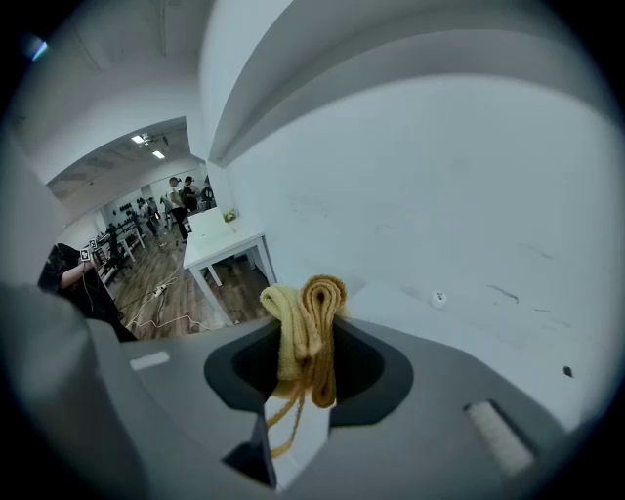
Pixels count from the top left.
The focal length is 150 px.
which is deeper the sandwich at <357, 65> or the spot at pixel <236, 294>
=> No sandwich in view, so I can't say.
Where in the image do you see a yellow cloth, and how far from the camera (in centimeters)?
=> <307, 332>, 8.5 centimeters
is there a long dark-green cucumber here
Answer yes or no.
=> no
Depth to the spot at pixel <174, 248>, please. Give it in centimeters.
=> Relative to the camera, the spot at pixel <174, 248> sits at a depth of 313.9 centimeters.
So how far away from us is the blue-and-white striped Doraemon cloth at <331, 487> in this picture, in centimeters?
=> I don't see any blue-and-white striped Doraemon cloth in this image.
distance from camera to the spot at pixel <182, 263>, in centimeters?
=> The camera is separated from the spot at pixel <182, 263> by 242.0 centimeters.
